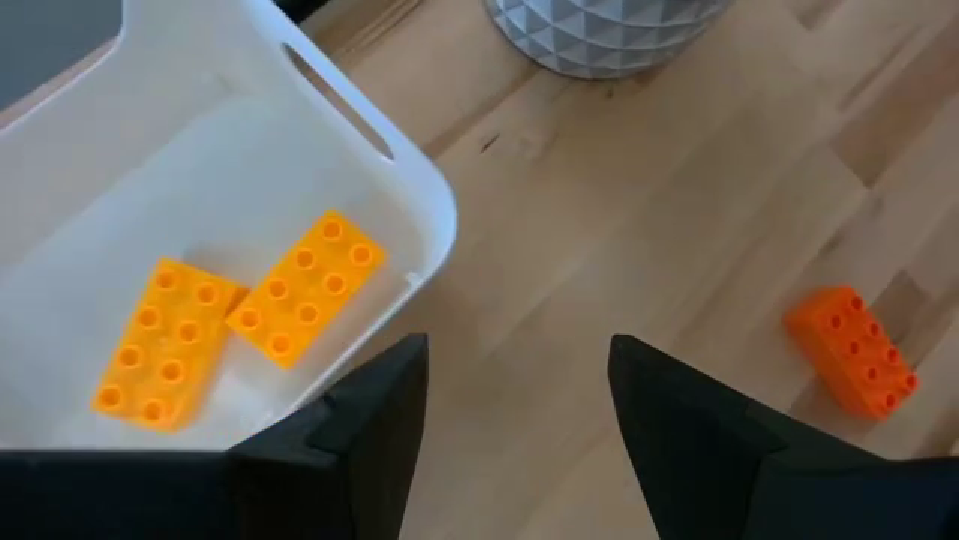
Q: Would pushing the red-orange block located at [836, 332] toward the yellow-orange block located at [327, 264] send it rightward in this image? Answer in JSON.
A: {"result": "no"}
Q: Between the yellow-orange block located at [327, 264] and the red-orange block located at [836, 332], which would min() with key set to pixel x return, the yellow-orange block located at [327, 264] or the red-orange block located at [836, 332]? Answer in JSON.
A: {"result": "the yellow-orange block"}
